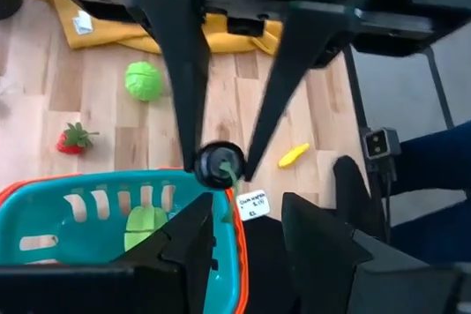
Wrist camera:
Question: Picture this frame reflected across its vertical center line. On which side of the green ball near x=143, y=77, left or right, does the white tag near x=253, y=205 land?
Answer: Left

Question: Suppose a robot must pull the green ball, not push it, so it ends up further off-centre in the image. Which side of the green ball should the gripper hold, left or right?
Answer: Left

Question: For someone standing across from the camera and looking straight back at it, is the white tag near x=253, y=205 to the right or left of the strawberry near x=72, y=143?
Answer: Left

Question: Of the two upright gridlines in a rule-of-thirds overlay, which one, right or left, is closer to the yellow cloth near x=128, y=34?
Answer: Left

